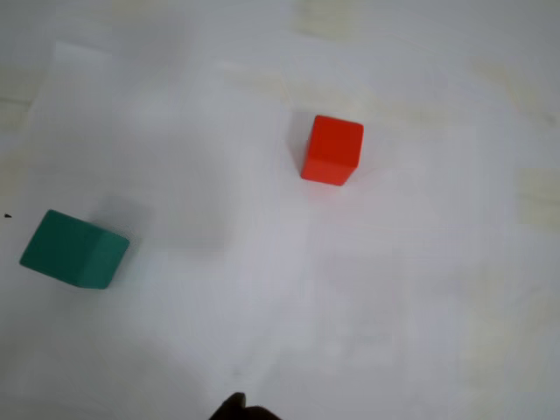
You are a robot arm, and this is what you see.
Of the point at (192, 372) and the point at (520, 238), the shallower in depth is the point at (192, 372).
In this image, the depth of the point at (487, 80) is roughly 24 centimetres.
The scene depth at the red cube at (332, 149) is 19 centimetres.
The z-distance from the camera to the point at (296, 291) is 19 centimetres.
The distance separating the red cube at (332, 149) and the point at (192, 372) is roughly 16 centimetres.
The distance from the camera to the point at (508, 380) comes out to 19 centimetres.
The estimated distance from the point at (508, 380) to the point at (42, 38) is 39 centimetres.
